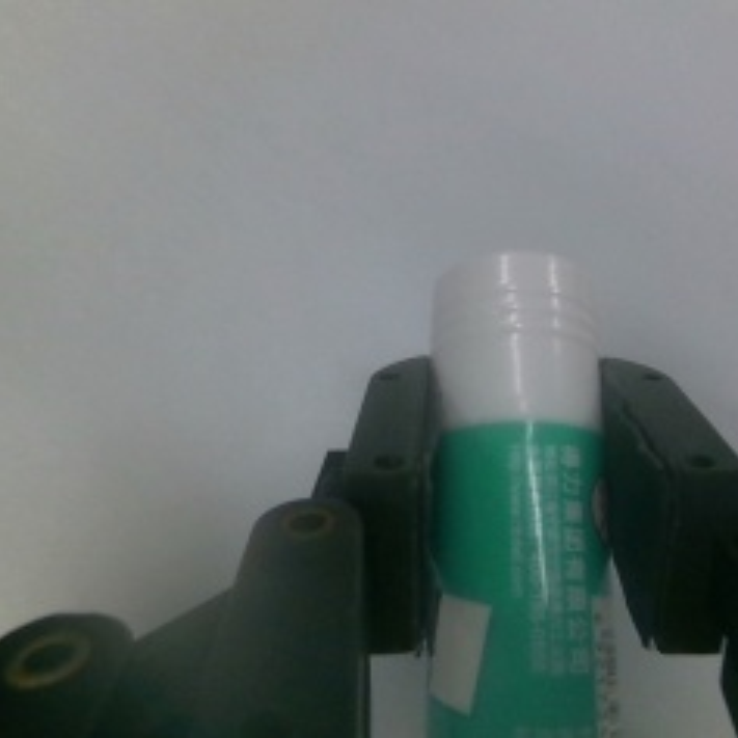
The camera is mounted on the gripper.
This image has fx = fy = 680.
> Would turning the camera left swing it toward or away from the white ribbed cap at x=512, y=312?
Away from
> For a person standing where the camera is and facing the same way, which hand, left or right, is nearer to the white ribbed cap at x=512, y=312?
Right
